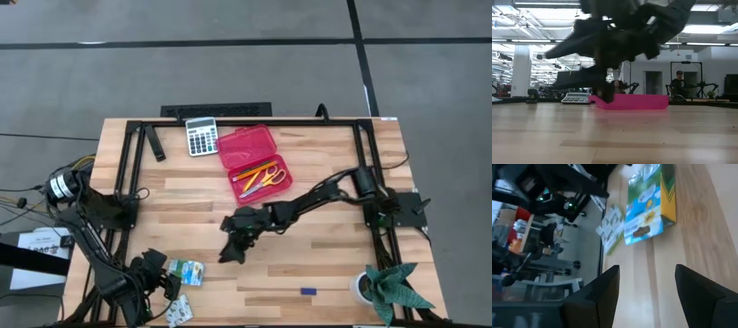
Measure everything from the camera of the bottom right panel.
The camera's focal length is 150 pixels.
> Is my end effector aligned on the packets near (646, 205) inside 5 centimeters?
yes
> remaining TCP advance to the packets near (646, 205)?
roughly 9.8 centimeters
